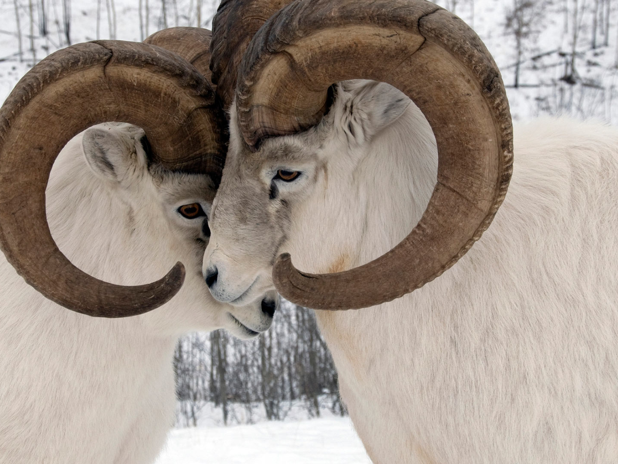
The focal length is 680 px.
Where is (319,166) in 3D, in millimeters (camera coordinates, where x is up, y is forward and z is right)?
(333, 3463, 54)

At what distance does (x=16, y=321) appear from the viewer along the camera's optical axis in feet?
12.8

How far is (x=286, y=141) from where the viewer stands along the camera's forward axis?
340 centimetres

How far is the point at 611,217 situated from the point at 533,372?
87 cm

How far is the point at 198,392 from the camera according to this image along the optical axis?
1488 centimetres

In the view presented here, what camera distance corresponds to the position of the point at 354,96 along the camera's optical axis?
3.41 metres

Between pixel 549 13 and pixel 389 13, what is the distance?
29.1 meters

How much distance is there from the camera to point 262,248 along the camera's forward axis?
349 centimetres

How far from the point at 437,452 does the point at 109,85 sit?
2535 millimetres

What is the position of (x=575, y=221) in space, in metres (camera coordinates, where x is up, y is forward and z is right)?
(0.05, 3.39, 1.34)

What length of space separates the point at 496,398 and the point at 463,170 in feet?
3.78

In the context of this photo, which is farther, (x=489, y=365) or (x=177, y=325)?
(x=177, y=325)

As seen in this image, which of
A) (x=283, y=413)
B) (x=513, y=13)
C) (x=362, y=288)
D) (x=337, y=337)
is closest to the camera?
(x=362, y=288)

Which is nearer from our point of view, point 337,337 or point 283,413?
point 337,337

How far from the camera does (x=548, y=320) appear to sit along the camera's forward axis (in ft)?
10.7

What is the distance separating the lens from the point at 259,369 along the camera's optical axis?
1492 cm

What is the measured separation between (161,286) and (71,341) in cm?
101

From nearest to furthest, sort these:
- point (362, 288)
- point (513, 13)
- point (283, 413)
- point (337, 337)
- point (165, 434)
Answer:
point (362, 288) < point (337, 337) < point (165, 434) < point (283, 413) < point (513, 13)

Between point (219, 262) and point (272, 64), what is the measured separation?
3.45ft

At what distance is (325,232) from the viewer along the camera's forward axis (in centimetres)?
353

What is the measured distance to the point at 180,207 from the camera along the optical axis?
4033 mm

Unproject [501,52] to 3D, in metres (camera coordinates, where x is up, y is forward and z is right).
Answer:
(7.04, 26.56, 7.56)
